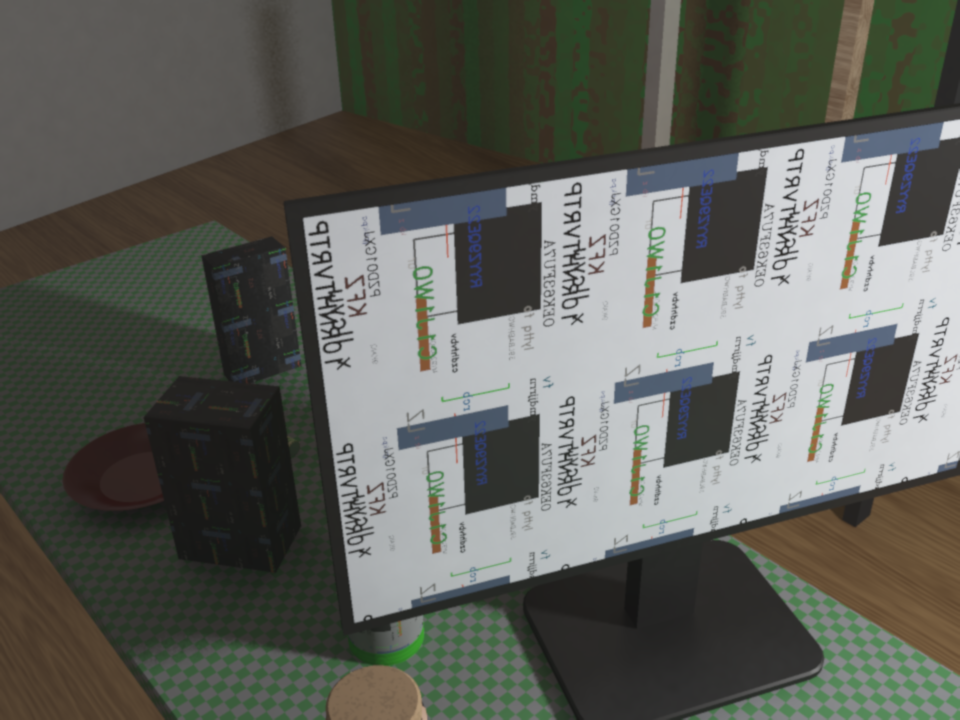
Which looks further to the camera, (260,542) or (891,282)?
(260,542)

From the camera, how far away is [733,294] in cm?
68.9

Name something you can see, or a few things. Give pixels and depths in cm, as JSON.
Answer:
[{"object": "monitor", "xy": [631, 388], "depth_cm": 70.2}]

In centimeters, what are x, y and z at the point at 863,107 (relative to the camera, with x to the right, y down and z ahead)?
(125.3, -82.5, 324.9)

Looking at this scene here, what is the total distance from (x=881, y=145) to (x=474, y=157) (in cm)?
372.2

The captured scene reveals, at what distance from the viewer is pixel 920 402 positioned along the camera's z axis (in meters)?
0.809

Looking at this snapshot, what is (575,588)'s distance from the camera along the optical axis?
0.897 m

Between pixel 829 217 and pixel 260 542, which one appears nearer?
pixel 829 217

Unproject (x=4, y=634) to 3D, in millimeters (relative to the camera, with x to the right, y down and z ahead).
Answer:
(-974, 562, 2037)

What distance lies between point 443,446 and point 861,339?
0.330 meters

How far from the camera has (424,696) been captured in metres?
0.811

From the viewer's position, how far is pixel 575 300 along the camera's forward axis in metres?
0.649

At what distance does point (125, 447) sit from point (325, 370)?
0.570 meters

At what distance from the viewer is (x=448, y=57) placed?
14.136ft

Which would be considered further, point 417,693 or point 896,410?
point 896,410

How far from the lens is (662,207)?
2.079 feet

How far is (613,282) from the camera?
651 mm

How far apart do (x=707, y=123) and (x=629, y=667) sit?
3.115m
